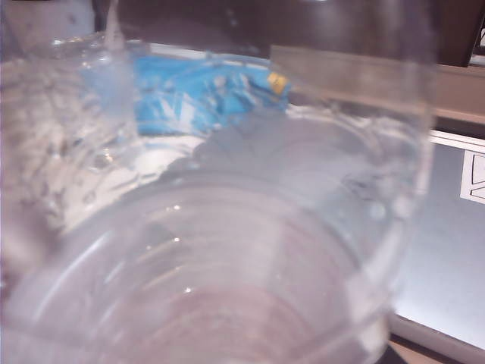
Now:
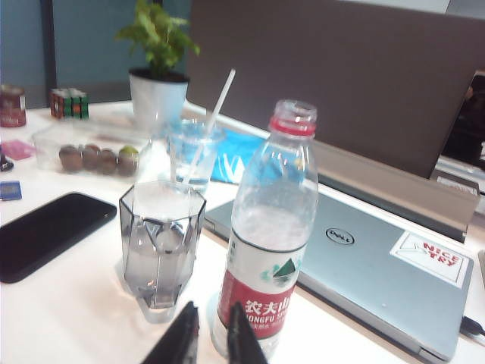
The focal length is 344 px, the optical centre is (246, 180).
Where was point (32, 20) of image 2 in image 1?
out of view
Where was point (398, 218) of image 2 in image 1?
[440, 134]
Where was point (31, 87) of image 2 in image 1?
out of view
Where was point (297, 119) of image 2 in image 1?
out of view
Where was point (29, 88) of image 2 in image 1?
out of view
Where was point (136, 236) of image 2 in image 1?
out of view
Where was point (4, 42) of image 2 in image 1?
out of view
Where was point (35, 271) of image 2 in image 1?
out of view
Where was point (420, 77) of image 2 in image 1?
out of view
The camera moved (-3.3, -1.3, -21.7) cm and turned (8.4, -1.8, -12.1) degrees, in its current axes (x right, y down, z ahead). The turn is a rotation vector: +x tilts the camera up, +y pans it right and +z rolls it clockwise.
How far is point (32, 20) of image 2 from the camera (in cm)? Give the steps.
Match in image 1: out of view, so can't triangulate
Depth: about 275.5 cm
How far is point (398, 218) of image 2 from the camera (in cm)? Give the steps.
Match in image 1: (440, 134)
Lens distortion: small
With the camera's turn undone = (440, 134) rotated by (-8.4, 1.8, 12.1) degrees = (455, 227)
Shift in x = 455 - 398 = 57 px
Pixels from centre = 455 - 246 = 209 px
Depth = (focal length * move right - pixels from centre * move ahead) / shift = (344 * (-3.3) - 209 * (-21.7)) / 57 = (-1135.2 - (-4535.3)) / 57 = 3400.1 / 57 = 59.7 cm
